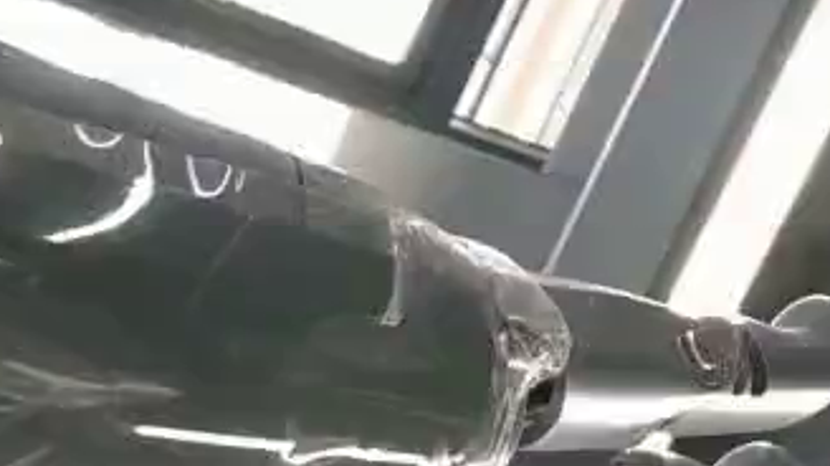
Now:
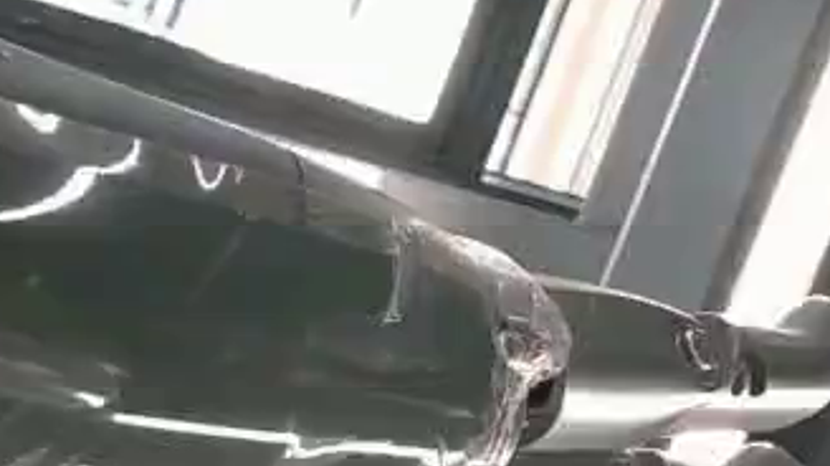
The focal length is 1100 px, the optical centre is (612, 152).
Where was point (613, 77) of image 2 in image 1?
[588, 31]
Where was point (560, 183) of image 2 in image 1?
[529, 134]
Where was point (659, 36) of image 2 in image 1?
out of view
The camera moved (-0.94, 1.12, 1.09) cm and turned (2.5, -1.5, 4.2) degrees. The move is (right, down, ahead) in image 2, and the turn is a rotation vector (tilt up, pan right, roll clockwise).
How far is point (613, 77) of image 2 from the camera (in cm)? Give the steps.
Match in image 1: (588, 31)
Lens distortion: small
With the camera's turn undone = (588, 31) rotated by (-2.5, 1.5, -4.2) degrees = (610, 80)
Disparity in x = 610 − 613 = -3 px, too small to triangulate
Estimated depth ≈ 321.2 cm
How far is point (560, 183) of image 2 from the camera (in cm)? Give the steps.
Match in image 1: (529, 134)
Lens distortion: small
With the camera's turn undone = (529, 134) rotated by (-2.5, 1.5, -4.2) degrees = (559, 187)
Disparity in y = 187 − 183 = 4 px, too small to triangulate
Estimated depth ≈ 321.2 cm
